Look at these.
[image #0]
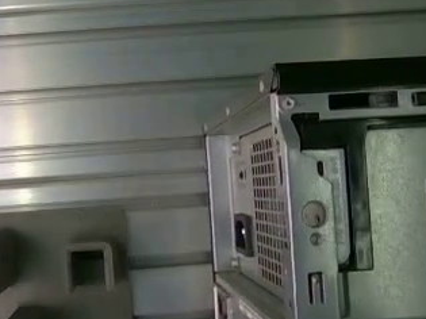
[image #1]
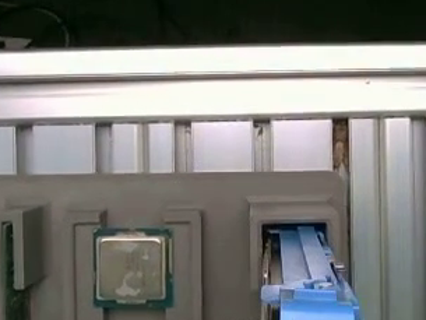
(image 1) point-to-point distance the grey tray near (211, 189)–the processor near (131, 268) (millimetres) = 53
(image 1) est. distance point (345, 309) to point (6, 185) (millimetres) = 204
